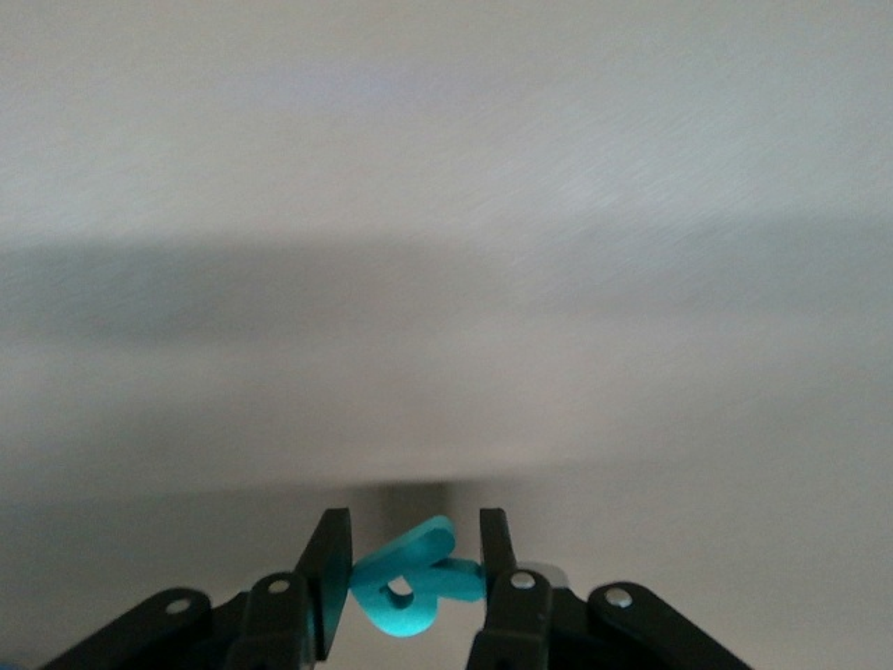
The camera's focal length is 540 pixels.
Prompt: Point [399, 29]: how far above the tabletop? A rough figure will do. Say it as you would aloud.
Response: zero centimetres

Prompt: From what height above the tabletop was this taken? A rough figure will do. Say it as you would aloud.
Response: seventeen centimetres

